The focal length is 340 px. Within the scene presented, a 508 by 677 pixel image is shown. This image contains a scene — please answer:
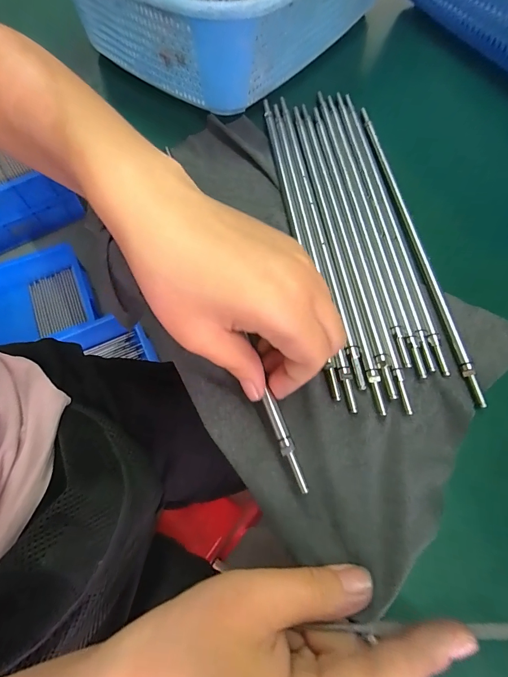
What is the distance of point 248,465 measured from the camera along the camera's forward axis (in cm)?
18.7

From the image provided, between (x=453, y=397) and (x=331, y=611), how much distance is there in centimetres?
13.0

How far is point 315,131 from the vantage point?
11.72 inches

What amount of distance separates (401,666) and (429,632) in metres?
0.02

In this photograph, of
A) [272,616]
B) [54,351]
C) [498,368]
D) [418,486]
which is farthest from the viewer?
[54,351]

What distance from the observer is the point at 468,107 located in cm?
39.8

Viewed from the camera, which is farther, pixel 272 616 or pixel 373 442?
pixel 373 442

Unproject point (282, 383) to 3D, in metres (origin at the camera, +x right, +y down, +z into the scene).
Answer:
(0.015, 0.024, 0.182)

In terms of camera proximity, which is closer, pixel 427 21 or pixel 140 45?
pixel 140 45

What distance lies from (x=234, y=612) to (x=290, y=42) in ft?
1.31

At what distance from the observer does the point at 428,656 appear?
129 millimetres

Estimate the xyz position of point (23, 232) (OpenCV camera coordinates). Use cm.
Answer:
(-70.5, -32.5, 104.8)

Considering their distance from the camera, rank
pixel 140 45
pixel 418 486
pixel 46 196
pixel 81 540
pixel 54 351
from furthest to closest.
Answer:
pixel 46 196 → pixel 54 351 → pixel 140 45 → pixel 81 540 → pixel 418 486

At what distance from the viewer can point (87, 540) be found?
257mm

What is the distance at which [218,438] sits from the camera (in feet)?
0.63

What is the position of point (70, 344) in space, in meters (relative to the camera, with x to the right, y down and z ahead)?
(-0.214, 0.008, 0.400)

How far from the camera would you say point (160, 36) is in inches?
10.50

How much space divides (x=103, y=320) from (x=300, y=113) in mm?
785

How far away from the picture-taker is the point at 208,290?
138 mm

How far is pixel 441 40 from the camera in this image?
0.38 m

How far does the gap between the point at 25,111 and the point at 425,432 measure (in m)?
0.27

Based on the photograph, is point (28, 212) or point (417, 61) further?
point (28, 212)

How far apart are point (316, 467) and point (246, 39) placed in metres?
0.30
